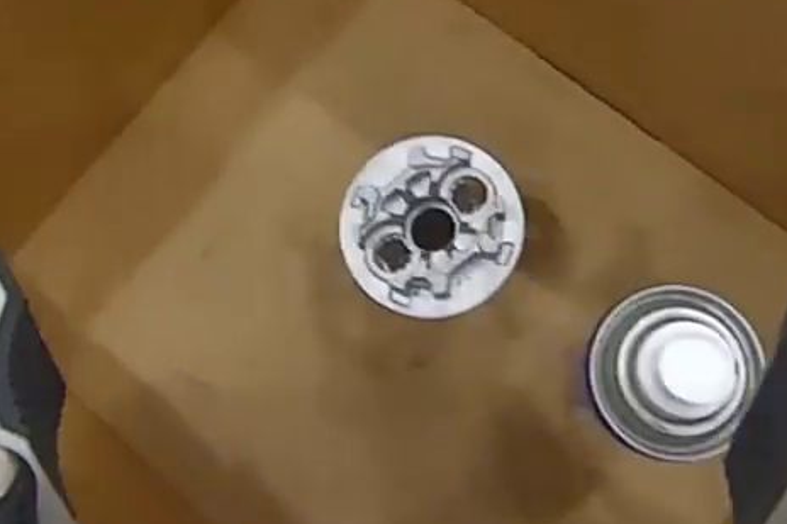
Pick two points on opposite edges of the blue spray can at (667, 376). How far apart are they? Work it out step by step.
Actual span: about 4.3 cm
Edges: (630, 450), (710, 293)
Span in pixels = sqrt((710 - 630)^2 + (450 - 293)^2) = 176 px
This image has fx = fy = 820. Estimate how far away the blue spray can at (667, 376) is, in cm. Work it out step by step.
Depth = focal length * actual span / span in pixels = 820 * 4.3 / 176 = 20.0 cm
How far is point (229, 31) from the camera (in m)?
0.342
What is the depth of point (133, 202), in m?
0.328
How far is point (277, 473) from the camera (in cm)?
29.8
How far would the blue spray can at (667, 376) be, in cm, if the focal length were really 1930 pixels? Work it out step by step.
Depth = focal length * actual span / span in pixels = 1930 * 4.3 / 176 = 47.2 cm
